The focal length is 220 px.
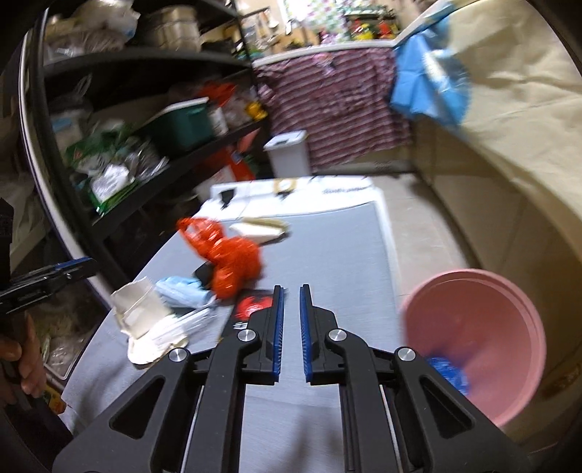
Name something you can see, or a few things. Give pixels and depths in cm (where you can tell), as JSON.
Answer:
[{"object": "orange-red plastic bag", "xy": [229, 258], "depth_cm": 28.6}, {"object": "clear cup", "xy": [140, 307]}, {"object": "cream sheet", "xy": [516, 94]}, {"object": "blue bag", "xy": [447, 373]}, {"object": "pink bin", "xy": [479, 338]}]

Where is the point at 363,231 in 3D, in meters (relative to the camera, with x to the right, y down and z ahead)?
(0.116, -0.012, 0.343)

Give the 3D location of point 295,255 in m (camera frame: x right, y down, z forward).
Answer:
(0.007, 0.025, 0.347)

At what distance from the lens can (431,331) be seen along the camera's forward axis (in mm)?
329

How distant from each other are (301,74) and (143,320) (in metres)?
1.265

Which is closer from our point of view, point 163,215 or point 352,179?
point 352,179

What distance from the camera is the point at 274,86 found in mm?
1037

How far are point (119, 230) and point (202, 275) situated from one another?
1.405ft

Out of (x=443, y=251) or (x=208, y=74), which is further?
(x=208, y=74)

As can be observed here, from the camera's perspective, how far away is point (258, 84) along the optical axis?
1.037 meters

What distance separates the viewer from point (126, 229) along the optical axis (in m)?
0.525

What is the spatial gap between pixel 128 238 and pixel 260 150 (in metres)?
0.952

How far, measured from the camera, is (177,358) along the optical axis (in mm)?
61

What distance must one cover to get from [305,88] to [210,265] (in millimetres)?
1141

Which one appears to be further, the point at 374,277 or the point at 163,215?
the point at 163,215

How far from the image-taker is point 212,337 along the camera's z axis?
250 millimetres

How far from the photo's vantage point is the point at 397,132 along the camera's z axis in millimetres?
1020

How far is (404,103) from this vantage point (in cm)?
68.7
